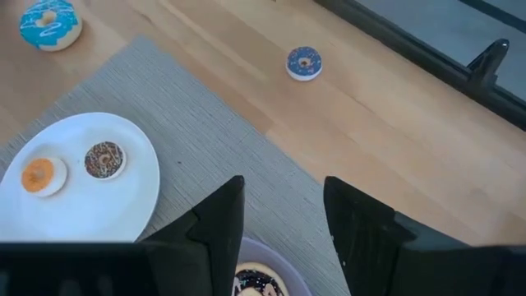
**How far is the tiny orange donut @ (39, 174) from the end of the gripper fingers, in cm?**
35.5 centimeters

**Please tell me if, in the camera image, the end effector must shift up or down to be aimed at the white plate @ (123, 205).**
down

**Along the approach direction, how far is the white plate @ (123, 205) past the fingertips, in cm?**
18.0 centimeters

**How far do I shift left or right to line up with the white plate @ (123, 205), in cm?**
left 18.2 centimeters

